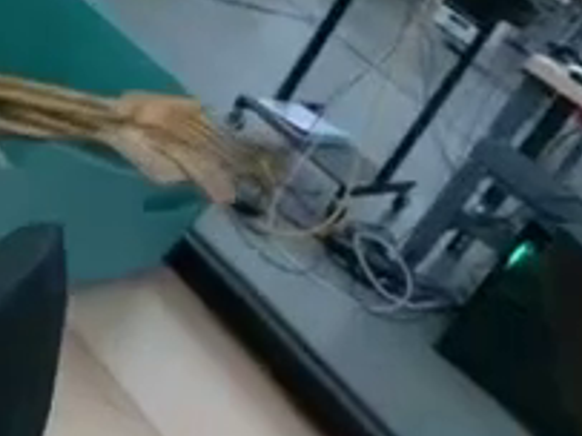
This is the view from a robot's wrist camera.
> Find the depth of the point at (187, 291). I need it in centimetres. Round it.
Roughly 50 centimetres.
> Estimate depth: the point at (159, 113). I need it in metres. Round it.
Roughly 0.45 metres from the viewpoint.
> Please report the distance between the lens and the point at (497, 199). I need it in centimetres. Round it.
Roughly 312 centimetres.
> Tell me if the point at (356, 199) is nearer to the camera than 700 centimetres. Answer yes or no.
Yes
